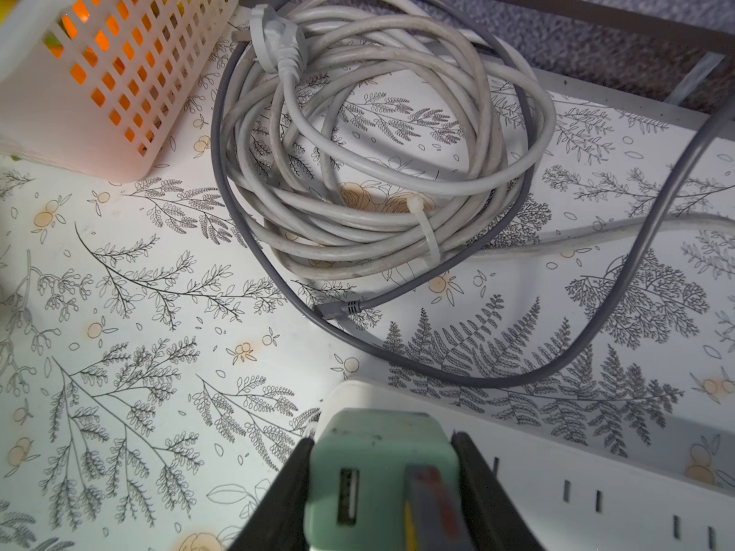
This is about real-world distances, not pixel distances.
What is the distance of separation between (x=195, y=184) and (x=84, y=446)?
0.159 m

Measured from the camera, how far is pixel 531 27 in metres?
0.235

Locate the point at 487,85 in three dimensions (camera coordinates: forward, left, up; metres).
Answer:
(0.183, -0.072, 0.106)

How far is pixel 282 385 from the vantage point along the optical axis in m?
0.176

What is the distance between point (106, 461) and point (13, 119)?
0.163 meters

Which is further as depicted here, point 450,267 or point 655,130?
point 655,130

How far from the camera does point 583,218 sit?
189mm

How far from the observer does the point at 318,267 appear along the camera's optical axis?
0.633 ft

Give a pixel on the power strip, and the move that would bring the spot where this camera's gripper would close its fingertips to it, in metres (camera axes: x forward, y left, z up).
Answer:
(602, 487), offset (0.028, -0.093, -0.031)

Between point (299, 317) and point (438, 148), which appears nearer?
point (299, 317)

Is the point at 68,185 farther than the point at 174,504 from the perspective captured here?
Yes

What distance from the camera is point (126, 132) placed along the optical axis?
0.195m

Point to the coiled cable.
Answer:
(343,239)

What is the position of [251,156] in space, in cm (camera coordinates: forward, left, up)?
(22.2, 8.1, 7.8)

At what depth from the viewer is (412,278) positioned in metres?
0.188

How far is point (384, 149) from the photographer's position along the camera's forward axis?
217mm

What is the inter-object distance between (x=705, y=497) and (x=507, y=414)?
0.252ft

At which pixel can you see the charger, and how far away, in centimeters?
[378, 453], 7.7 centimeters

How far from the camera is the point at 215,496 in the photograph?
162mm

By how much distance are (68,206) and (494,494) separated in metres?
0.300
